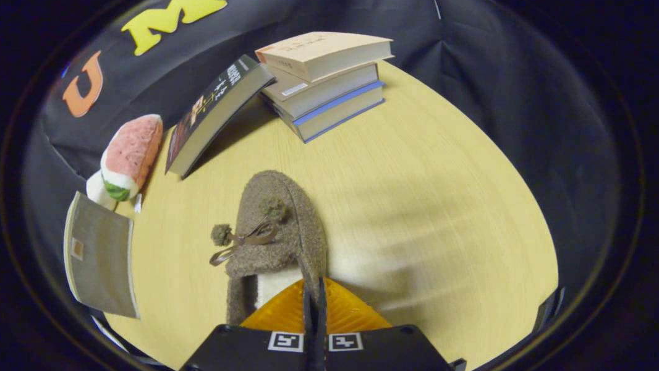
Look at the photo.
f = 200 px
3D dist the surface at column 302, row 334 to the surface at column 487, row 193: 10 inches
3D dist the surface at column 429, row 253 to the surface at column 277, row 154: 10 inches
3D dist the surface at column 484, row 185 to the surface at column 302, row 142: 10 inches
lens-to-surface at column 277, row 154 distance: 11 inches
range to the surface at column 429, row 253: 7 inches
